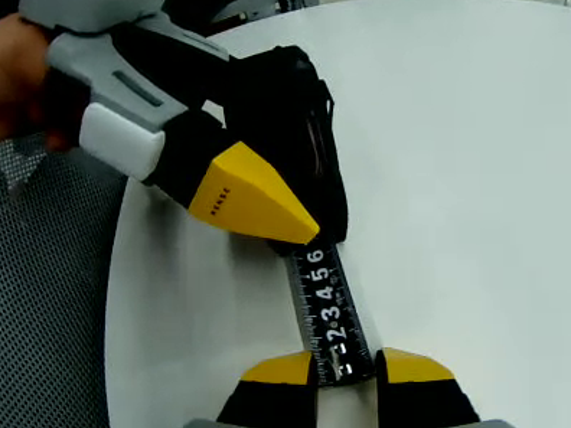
The distance between the camera and the case at x=294, y=139 comes out to 12.3 centimeters.
Measured in 3D, the distance from the numbered blade at x=326, y=304 to the case at x=294, y=139 is 7.0 centimeters.
The distance between the camera and the numbered blade at x=326, y=304 comes out to 12.4 centimeters.
Between the spot at x=129, y=3 and the spot at x=160, y=126, the distance is 7.5 centimeters.
